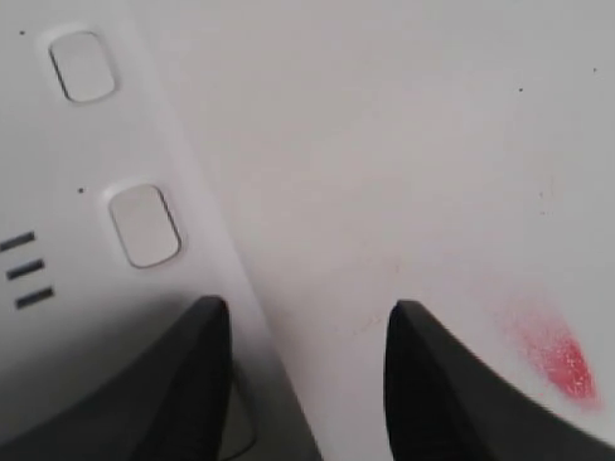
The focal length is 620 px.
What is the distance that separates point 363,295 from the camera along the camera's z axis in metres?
0.151

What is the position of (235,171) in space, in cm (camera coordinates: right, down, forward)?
(-1.8, -1.5, 15.5)

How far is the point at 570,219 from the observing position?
0.161 metres

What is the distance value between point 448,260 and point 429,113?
3.9cm

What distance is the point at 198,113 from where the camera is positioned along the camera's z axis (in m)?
0.157

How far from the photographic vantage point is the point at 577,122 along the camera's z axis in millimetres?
168

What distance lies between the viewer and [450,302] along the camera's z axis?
0.152m

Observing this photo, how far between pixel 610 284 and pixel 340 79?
0.086 m

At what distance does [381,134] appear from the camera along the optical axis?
16.1 cm

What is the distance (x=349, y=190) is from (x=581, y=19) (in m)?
0.085

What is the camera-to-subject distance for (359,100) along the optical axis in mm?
163

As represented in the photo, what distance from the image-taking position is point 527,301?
0.507 ft

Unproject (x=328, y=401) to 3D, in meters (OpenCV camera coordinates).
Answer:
(0.005, 0.039, 0.143)

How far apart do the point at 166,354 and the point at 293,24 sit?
0.103m

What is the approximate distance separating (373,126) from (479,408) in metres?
0.096

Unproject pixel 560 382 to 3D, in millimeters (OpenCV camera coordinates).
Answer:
(60, 36, 151)

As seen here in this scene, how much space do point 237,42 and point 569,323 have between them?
0.110 m

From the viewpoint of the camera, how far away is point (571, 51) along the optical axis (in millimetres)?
173
